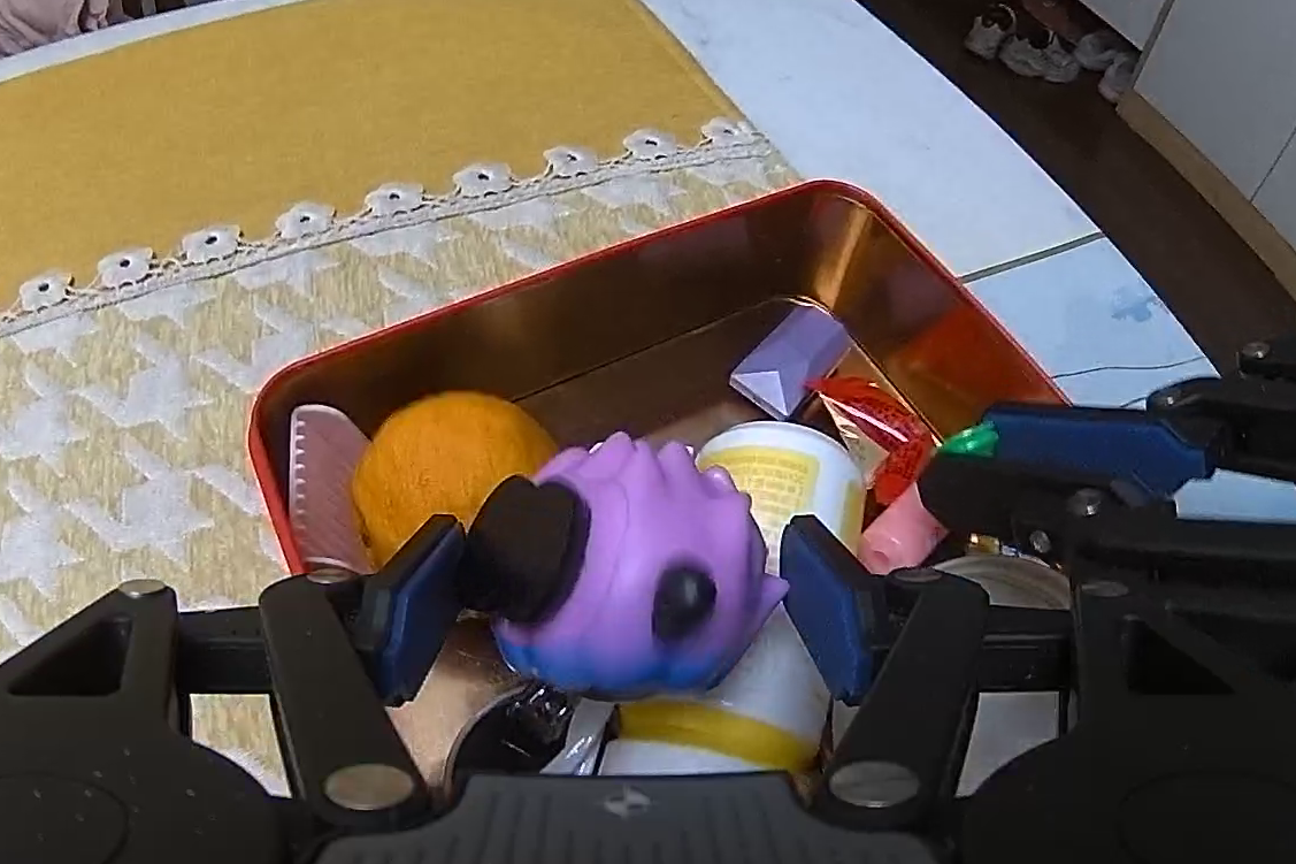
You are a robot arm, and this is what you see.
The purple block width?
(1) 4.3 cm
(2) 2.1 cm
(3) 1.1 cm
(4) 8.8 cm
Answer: 2
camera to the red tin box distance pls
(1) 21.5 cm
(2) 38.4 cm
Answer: 1
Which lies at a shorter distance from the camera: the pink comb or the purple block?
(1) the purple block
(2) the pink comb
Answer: 2
